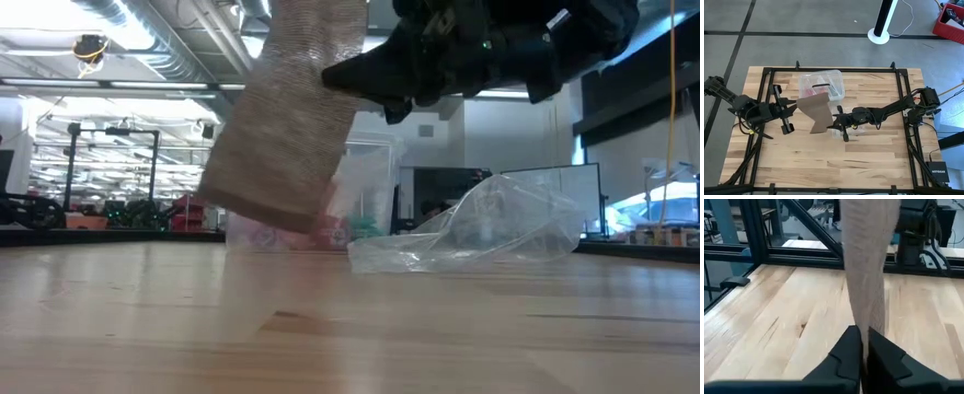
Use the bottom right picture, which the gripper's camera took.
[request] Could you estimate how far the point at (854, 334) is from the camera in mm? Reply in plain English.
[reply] The point at (854, 334) sits 91 mm from the camera.
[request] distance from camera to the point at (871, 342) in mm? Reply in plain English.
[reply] The depth of the point at (871, 342) is 83 mm.
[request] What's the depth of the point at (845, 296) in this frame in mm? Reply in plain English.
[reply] The estimated depth of the point at (845, 296) from the camera is 421 mm.
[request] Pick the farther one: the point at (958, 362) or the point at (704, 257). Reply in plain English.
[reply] Of the point at (958, 362) and the point at (704, 257), the more distant from the viewpoint is the point at (704, 257).
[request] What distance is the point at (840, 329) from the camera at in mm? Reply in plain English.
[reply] Along the camera's viewing axis, the point at (840, 329) is 342 mm out.
